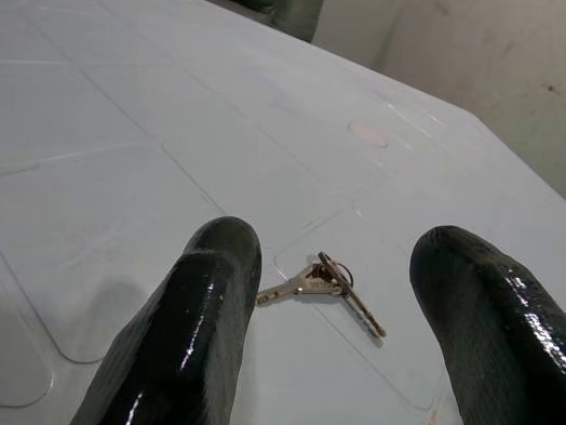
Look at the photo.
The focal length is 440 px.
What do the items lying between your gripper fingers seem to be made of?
Shiny metal
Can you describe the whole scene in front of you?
Two glossy black gripper fingers reach in from the bottom of the view over a pale, whitish-grey surface marked with thin lines. Between them lies a small set of metal keys on a ring. Beyond the far edge of the surface there is a plain greyish area and something dark at the top.
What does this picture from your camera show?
It shows a small bunch of metal keys lying on a pale, line-marked surface between your two black gripper fingers.
Given the point at (360,261) and the keys at (323,287), return the one farther from the camera.
point at (360,261)
How much distance separates the camera from the point at (292,388)? (in millimeters)
182
